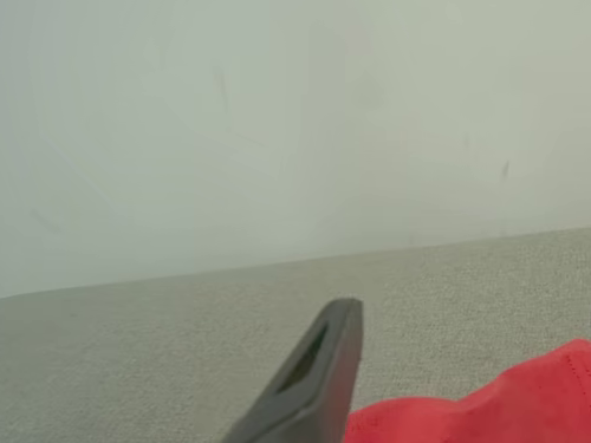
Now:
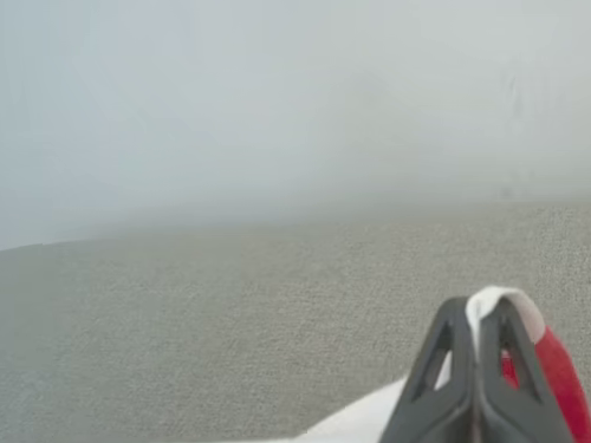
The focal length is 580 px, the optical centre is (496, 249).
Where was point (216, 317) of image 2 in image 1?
[240, 313]
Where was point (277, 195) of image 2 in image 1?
[281, 255]
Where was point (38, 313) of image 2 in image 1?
[56, 326]
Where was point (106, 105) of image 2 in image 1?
[134, 168]
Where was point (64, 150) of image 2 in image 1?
[82, 212]
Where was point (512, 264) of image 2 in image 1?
[510, 263]
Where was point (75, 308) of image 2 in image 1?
[95, 320]
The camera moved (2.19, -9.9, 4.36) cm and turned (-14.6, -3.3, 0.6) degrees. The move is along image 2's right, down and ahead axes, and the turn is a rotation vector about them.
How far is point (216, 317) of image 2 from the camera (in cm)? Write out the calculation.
In image 1: (240, 313)
Lens distortion: small
Corrected for the turn = (240, 313) rotated by (14.6, 3.3, -0.6) degrees = (278, 167)
Shift in y = 167 - 317 = -150 px
Pixels from centre = 167 - 249 = -82 px
Depth = (focal length · move down - pixels from centre · move ahead) / shift = (580 · (-9.9) - (-82) · 4.36) / (-150) = (-5742 - (-357.52)) / (-150) = -5384.48 / (-150) = 35.9 cm
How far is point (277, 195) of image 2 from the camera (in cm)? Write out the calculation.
In image 1: (281, 255)
Lens distortion: small
Corrected for the turn = (281, 255) rotated by (14.6, 3.3, -0.6) degrees = (312, 108)
Shift in y = 108 - 195 = -87 px
Pixels from centre = 108 - 249 = -141 px
Depth = (focal length · move down - pixels from centre · move ahead) / shift = (580 · (-9.9) - (-141) · 4.36) / (-87) = (-5742 - (-614.76)) / (-87) = -5127.24 / (-87) = 58.9 cm
